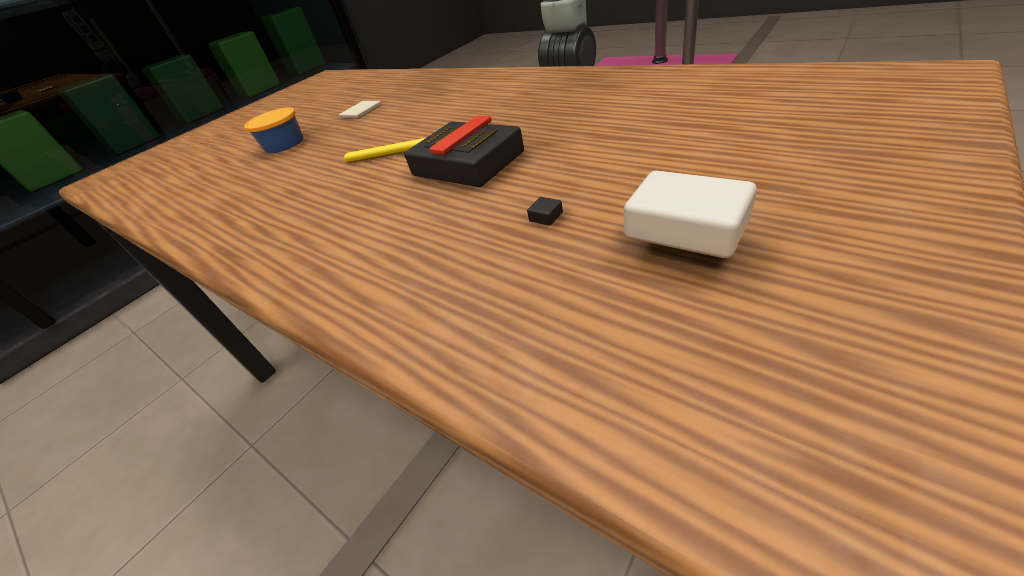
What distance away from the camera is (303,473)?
4.311ft

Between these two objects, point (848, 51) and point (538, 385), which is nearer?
point (538, 385)

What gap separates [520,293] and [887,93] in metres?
0.65

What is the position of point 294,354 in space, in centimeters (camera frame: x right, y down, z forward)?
(-88.8, 27.2, 172.3)

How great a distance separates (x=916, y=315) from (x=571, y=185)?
1.311 feet

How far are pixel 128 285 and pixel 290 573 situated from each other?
6.535 feet

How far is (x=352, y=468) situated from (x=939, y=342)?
1367mm

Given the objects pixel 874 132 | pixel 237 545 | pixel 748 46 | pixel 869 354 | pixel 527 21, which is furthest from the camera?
pixel 527 21

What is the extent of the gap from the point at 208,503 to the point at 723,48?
13.981 feet

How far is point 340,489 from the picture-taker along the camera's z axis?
4.104 ft

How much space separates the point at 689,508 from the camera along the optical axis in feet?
0.91

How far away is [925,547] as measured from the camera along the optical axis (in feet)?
0.79

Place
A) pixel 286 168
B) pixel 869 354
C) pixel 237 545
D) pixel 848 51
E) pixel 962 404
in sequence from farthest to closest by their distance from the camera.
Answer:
pixel 848 51
pixel 237 545
pixel 286 168
pixel 869 354
pixel 962 404

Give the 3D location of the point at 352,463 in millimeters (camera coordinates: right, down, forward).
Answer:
(-494, 544, 1306)

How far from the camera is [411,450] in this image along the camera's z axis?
130.0 cm

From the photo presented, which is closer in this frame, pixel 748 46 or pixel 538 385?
pixel 538 385

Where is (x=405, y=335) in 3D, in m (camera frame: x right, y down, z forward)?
(-0.113, 0.051, 0.449)

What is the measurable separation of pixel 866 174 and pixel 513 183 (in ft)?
1.46

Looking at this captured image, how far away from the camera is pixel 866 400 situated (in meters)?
0.31

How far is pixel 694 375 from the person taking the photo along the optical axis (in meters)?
0.35

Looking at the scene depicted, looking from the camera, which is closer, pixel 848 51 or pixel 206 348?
pixel 206 348

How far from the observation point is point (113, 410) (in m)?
1.69

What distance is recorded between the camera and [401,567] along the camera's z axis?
3.492 feet
